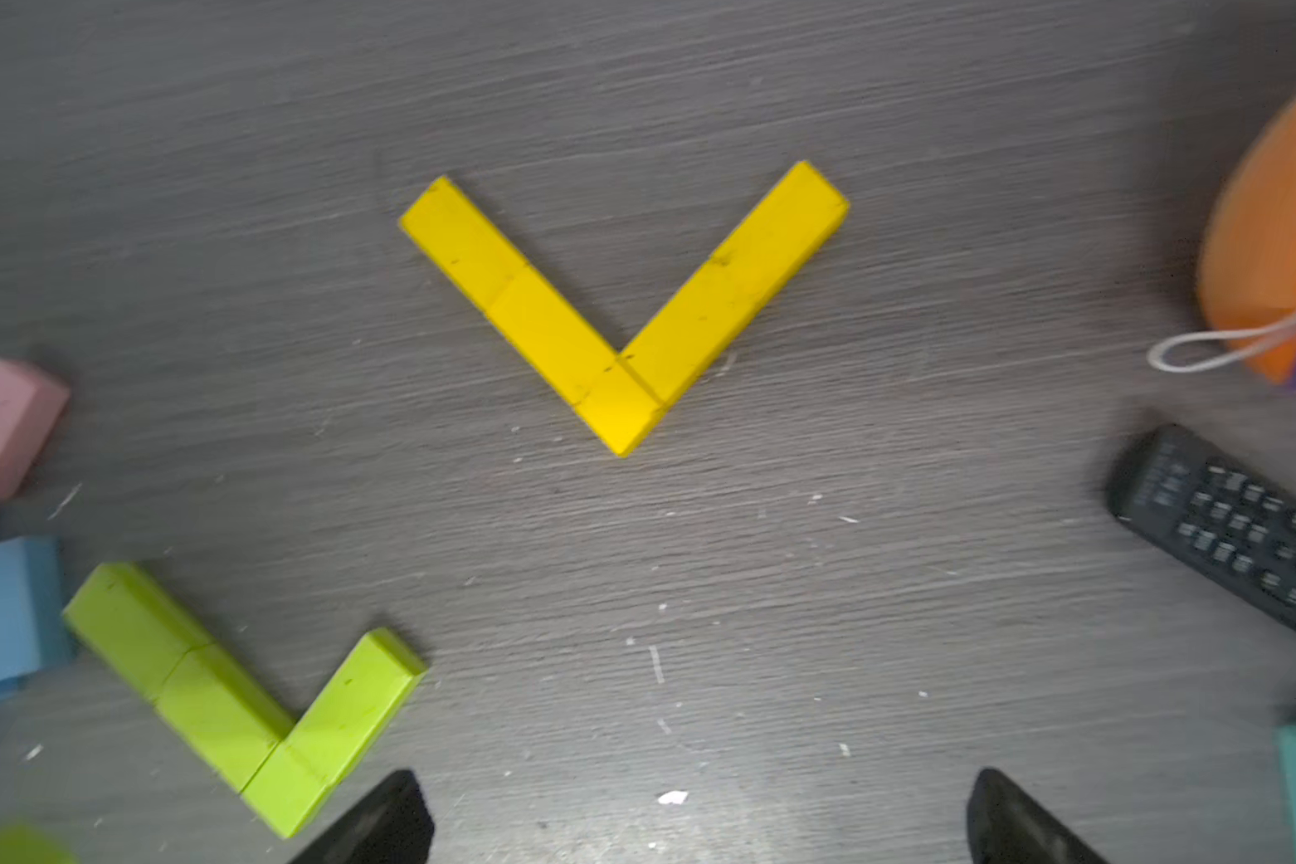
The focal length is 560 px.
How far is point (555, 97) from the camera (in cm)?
28.2
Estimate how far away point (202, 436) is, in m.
0.284
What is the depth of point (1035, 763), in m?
0.246
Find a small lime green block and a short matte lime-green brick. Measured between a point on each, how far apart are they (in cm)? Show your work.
Small lime green block: at (222, 713), depth: about 25.8 cm
Short matte lime-green brick: at (129, 620), depth: about 26.4 cm
Gap across the image: about 6.3 cm
Depth gap = 26.4 - 25.8 = 0.6 cm
Straight-line distance = sqrt(gap across the image^2 + depth gap^2) = sqrt(6.3^2 + 0.6^2) = 6.3 cm
